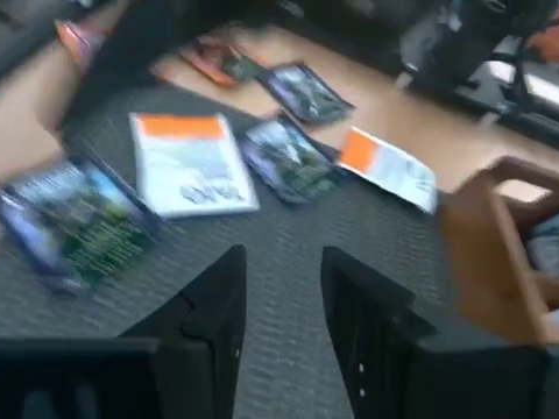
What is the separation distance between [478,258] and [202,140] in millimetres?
202

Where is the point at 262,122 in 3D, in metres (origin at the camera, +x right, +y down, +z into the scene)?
(-0.014, -0.068, 0.299)

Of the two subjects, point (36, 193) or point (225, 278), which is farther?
point (36, 193)

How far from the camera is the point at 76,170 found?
0.210 m

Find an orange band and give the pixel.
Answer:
(181, 125)

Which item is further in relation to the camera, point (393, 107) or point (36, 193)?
point (393, 107)

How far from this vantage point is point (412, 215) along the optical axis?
0.302 m

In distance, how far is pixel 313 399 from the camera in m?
0.186

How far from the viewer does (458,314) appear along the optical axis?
0.845ft

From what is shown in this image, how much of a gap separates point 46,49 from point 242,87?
0.151 m

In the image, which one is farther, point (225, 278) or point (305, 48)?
point (305, 48)

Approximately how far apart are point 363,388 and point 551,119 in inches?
20.47

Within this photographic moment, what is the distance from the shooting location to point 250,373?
0.597 feet

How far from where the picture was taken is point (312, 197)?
0.889 feet

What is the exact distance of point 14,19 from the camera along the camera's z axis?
26.4 cm

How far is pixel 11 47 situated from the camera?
0.813 ft

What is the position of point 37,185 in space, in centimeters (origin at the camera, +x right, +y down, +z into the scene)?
(-13.1, -1.3, 19.5)

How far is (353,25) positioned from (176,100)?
6.94 inches
